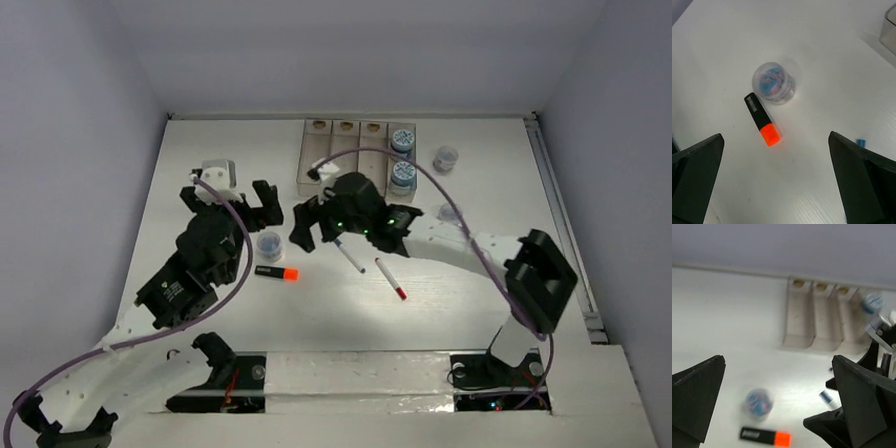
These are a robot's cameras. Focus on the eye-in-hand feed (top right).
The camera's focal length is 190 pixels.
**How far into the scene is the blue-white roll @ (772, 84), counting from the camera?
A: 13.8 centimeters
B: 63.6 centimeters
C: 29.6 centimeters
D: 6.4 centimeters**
C

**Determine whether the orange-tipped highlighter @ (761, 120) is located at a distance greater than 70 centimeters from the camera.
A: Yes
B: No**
B

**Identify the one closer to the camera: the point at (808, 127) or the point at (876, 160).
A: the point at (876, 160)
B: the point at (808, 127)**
A

